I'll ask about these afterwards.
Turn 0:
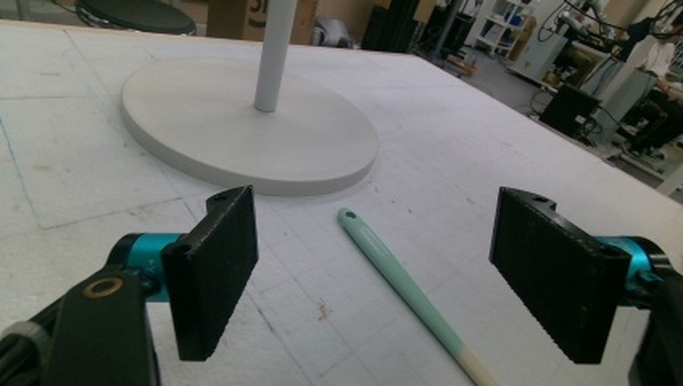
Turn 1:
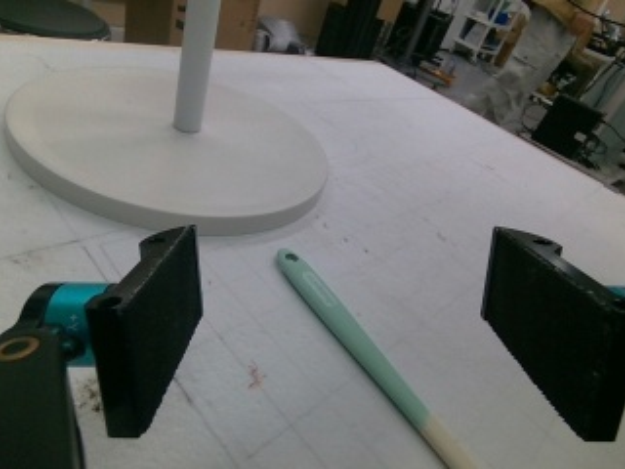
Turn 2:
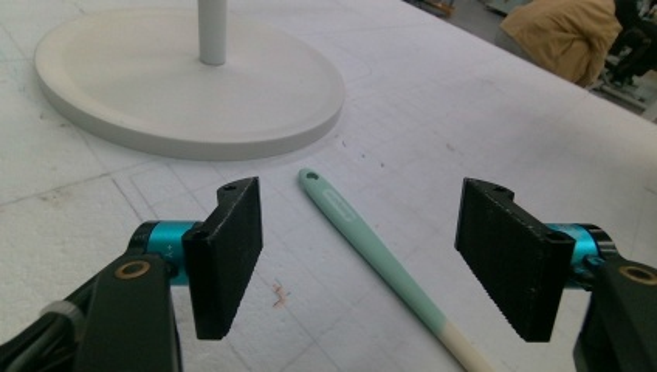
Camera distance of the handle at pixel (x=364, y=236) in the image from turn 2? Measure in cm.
16.7cm

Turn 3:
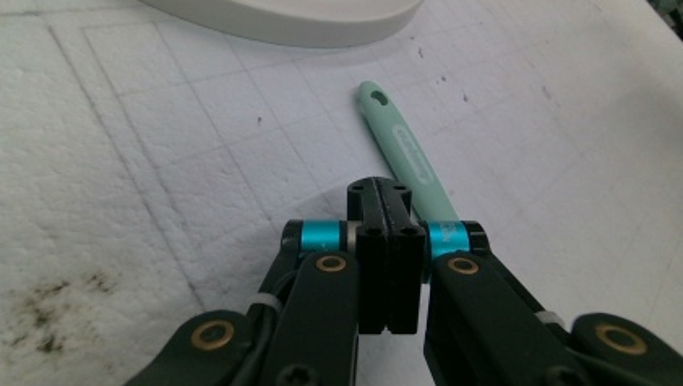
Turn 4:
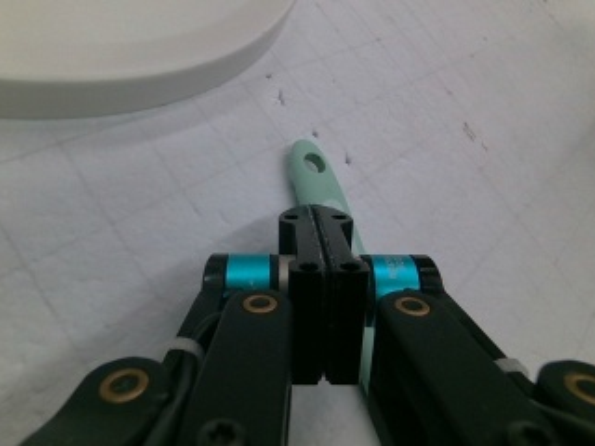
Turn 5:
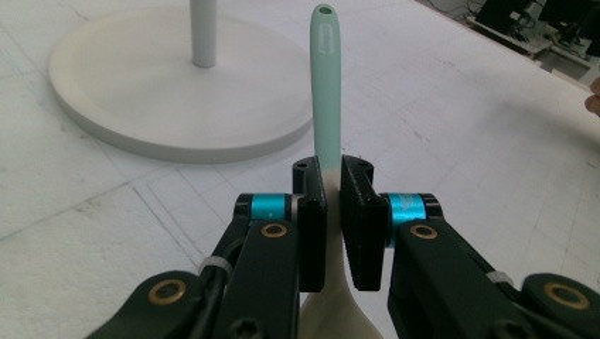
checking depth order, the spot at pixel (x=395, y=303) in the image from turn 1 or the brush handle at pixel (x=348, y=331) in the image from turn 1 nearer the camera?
the brush handle at pixel (x=348, y=331) in the image from turn 1

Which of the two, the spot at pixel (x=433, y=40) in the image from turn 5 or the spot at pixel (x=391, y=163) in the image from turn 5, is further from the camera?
the spot at pixel (x=433, y=40) in the image from turn 5

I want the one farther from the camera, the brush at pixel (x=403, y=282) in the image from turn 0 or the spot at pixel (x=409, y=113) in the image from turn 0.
the spot at pixel (x=409, y=113) in the image from turn 0

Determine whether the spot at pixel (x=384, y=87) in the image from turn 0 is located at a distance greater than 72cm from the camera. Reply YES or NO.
NO

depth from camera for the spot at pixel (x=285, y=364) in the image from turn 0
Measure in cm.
14.6cm

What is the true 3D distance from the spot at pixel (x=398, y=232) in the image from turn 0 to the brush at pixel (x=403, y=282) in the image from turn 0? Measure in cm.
5.1cm

